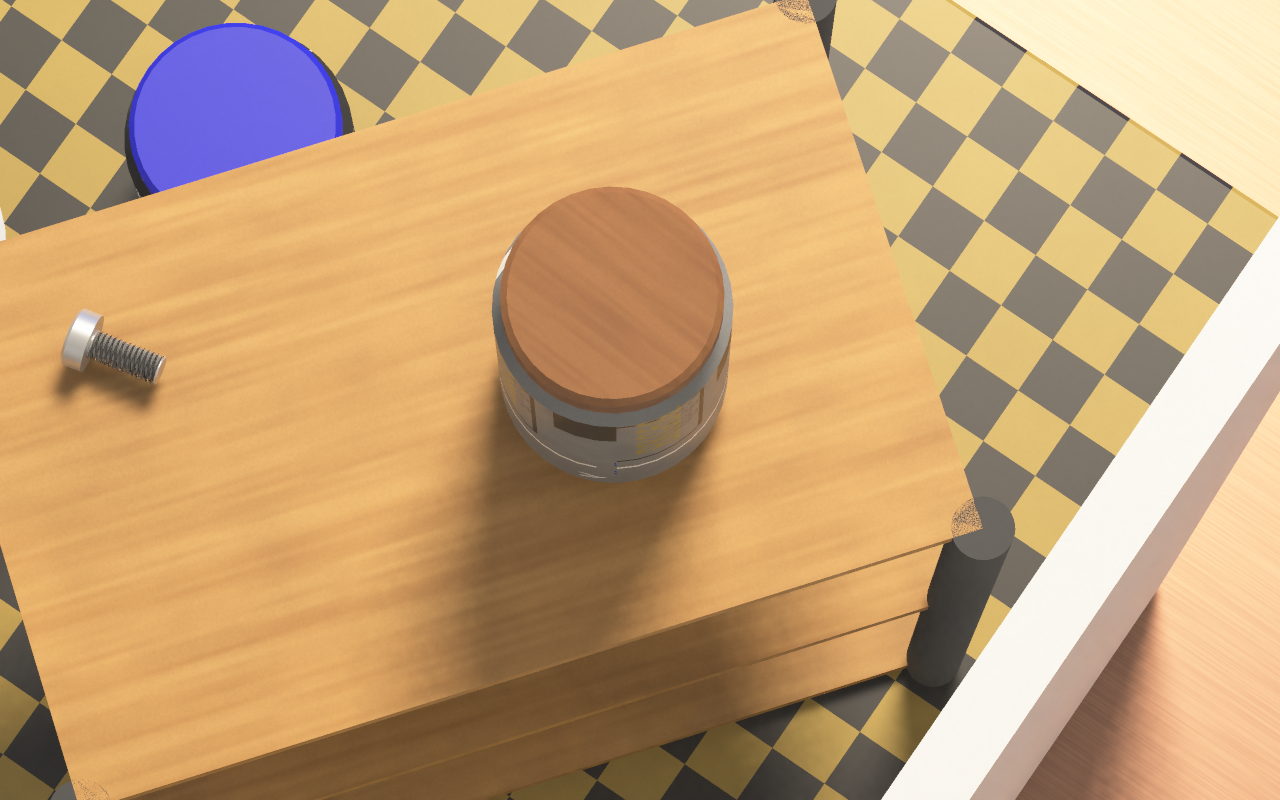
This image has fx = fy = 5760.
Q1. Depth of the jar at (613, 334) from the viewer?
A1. 1.69 m

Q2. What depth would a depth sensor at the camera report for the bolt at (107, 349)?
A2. 1.80 m

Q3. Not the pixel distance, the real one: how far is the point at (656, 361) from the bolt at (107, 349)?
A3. 0.21 m

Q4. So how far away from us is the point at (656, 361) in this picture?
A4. 1.69 m

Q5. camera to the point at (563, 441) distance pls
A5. 1.75 m

